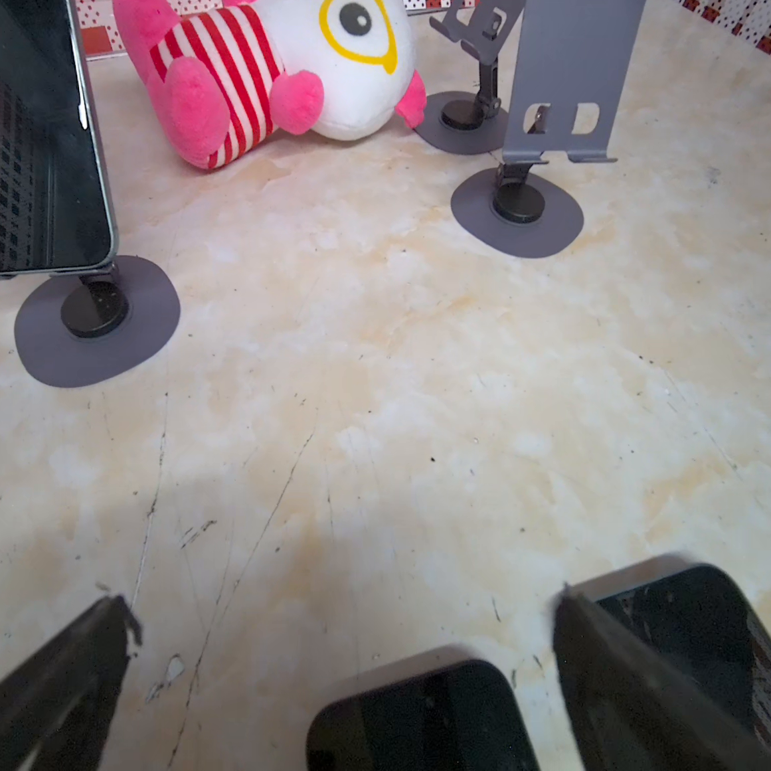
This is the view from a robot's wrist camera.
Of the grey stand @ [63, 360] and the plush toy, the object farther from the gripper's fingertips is the plush toy.
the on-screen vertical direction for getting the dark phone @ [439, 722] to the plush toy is up
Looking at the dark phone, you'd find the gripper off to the left in this shot.
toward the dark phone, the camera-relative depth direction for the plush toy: closer
